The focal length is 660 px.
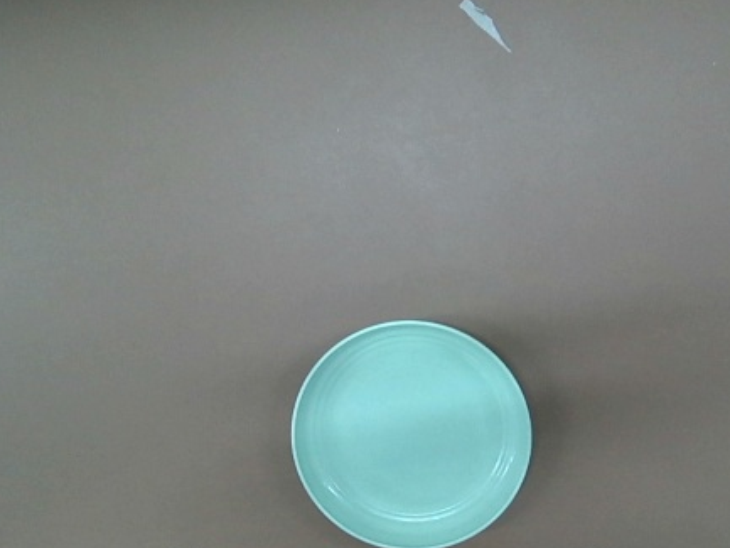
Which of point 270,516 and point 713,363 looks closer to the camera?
point 713,363

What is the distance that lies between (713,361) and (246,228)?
0.40m

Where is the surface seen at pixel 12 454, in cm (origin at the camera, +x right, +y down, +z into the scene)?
(-31.0, 16.1, 60.1)

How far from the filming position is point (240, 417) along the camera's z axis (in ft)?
1.87

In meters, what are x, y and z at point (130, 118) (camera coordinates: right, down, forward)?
(-0.188, -0.125, 0.563)

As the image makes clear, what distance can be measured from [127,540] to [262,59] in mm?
433

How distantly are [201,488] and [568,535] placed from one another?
326mm

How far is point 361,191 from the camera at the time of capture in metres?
0.54

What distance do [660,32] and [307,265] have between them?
0.34 meters

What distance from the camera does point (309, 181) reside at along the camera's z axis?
1.795 ft

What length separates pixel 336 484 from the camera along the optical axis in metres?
0.55

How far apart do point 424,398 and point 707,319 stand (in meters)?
0.24

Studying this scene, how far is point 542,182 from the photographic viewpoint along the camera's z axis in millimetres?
522

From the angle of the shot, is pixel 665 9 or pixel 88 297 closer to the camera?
pixel 665 9

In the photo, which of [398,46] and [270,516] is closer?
[398,46]

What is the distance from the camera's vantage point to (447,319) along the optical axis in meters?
0.54

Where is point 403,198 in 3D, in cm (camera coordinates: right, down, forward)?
(3.3, -6.1, 53.8)

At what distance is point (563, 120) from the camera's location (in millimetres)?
516

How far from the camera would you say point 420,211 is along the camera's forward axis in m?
0.54

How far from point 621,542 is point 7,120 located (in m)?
0.63

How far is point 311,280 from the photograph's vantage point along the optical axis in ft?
1.82
